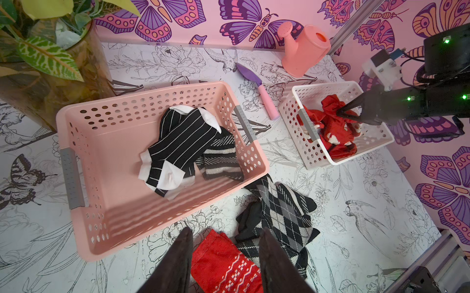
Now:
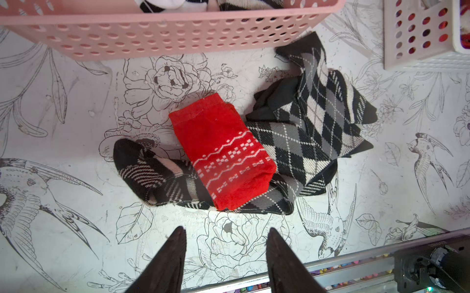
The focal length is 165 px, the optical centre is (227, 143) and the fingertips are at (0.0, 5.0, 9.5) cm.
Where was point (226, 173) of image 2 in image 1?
out of view
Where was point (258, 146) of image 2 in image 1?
[250, 263]
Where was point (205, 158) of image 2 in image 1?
[218, 289]
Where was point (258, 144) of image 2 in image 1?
[250, 262]
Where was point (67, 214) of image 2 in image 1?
out of view
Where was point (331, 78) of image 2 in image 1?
[279, 190]
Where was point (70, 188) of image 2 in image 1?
out of view
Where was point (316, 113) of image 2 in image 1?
[278, 220]
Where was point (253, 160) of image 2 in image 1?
[250, 276]
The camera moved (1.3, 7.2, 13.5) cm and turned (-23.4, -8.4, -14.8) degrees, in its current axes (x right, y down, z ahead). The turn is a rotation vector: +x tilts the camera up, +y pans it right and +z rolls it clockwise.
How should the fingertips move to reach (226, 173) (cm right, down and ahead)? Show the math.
Same point in image 1: out of view, so can't triangulate
Depth by eye ≈ 17.3 cm
Right of the camera ≈ -0.1 cm
Down from the camera ≈ 2.9 cm
From the fingertips = (right, down, depth) - fingertips = (-0.1, 2.9, 17.3) - (0.0, 5.0, 9.5) = (-0.1, -2.1, 7.8) cm
Between the fingers? no
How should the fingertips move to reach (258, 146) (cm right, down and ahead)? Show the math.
Same point in image 1: (250, 263)
Lens distortion: small, but non-square pixels can throw off triangulation
Depth by eye ≈ 19.0 cm
Right of the camera = (x - centre x) * depth / focal length = (258 - 227) * 19.0 / 165 = 3.6 cm
Down from the camera = (y - centre y) * depth / focal length = (146 - 143) * 19.0 / 165 = 0.3 cm
From the fingertips = (right, down, depth) - fingertips = (3.6, 0.3, 19.0) - (0.0, 5.0, 9.5) = (3.6, -4.7, 9.5) cm
Between the fingers? no
